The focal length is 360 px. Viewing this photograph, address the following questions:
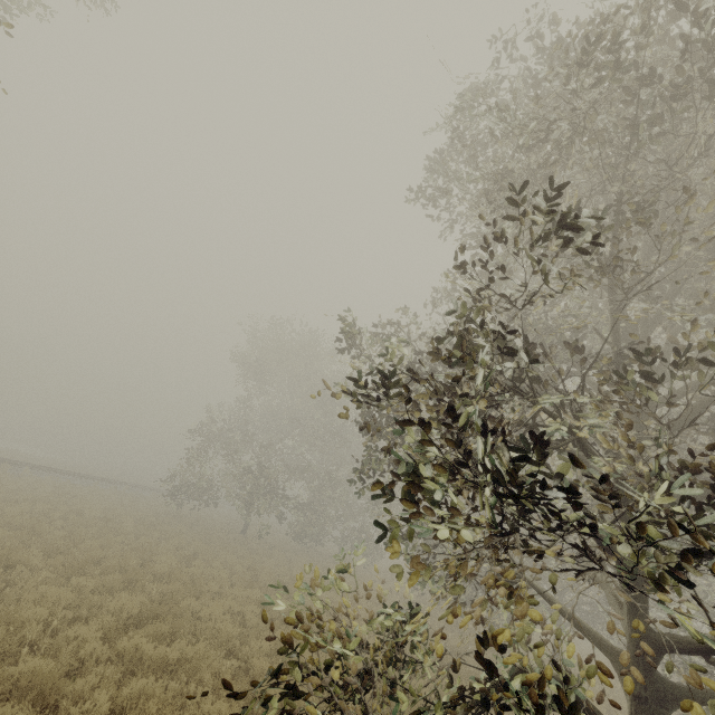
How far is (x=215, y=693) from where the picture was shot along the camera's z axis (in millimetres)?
6344

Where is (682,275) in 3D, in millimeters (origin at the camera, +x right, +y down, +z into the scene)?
(6443, -1630, 7098)

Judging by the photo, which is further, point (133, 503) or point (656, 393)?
point (133, 503)

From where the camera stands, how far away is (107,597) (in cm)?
938

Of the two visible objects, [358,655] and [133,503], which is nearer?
[358,655]

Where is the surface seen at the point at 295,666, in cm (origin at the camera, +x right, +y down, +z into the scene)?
(-58, 290, 336)

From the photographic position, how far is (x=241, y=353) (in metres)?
28.9

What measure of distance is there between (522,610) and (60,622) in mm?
9773

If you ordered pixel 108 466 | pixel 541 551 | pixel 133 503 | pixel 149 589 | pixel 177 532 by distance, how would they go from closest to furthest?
pixel 541 551 < pixel 149 589 < pixel 177 532 < pixel 133 503 < pixel 108 466

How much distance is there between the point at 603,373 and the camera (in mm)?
4332

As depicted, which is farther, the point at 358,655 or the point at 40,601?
the point at 40,601

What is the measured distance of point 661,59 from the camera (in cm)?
577

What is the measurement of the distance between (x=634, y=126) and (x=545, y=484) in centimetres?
544

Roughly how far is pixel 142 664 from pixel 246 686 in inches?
90.0

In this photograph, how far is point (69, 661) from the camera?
20.2 feet

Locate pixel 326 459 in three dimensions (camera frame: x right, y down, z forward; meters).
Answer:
(-2.33, 7.75, 27.09)

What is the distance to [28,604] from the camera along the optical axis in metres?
7.38

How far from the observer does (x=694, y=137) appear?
485 cm

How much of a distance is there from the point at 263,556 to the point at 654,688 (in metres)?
19.5

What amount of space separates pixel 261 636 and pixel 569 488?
419 inches

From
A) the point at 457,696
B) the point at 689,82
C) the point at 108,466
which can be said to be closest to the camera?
the point at 457,696

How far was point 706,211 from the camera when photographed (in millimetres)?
3795

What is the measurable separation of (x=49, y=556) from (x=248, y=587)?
6461mm
